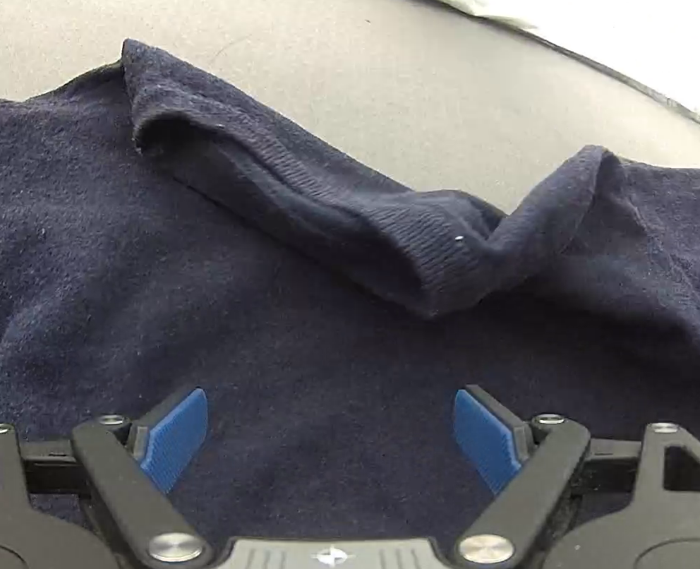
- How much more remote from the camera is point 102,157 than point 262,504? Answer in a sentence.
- Along the optical axis, point 102,157 lies beyond point 262,504 by 5.5 centimetres.
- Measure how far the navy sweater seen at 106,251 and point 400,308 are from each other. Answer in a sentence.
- The Euclidean distance from the navy sweater seen at 106,251 to point 400,308 measures 14.2 centimetres.
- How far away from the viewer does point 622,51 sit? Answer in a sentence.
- The distance from the camera to point 622,51 comes out to 58.1 centimetres.
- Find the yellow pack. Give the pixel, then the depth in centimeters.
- The camera can't see the yellow pack from here.
